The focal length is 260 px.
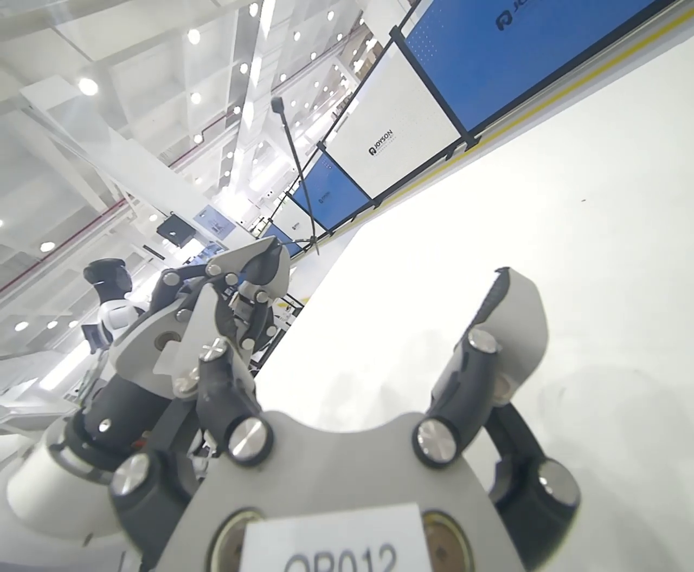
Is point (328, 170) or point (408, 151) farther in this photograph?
point (328, 170)

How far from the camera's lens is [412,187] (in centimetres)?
250.3

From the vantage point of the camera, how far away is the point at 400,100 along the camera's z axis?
211.0cm

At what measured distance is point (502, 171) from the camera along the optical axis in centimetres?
34.9

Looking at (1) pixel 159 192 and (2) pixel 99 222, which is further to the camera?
(2) pixel 99 222

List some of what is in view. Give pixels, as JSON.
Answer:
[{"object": "black stand", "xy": [296, 162]}]

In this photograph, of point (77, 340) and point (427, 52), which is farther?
point (77, 340)

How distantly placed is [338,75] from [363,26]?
137.2 centimetres

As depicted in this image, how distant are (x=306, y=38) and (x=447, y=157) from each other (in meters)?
6.37

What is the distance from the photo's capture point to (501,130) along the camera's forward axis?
5.918 ft

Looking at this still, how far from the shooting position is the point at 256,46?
542.8 centimetres

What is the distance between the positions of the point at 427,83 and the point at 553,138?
2.12m

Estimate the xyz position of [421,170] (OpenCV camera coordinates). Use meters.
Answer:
(0.727, -1.058, 2.516)

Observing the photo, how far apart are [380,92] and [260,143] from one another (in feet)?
17.25

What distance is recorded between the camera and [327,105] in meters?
6.54

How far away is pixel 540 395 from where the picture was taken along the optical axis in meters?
0.15

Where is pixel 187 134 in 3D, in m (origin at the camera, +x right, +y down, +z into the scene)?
(-3.805, -3.245, 5.641)

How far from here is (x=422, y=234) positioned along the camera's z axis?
413mm
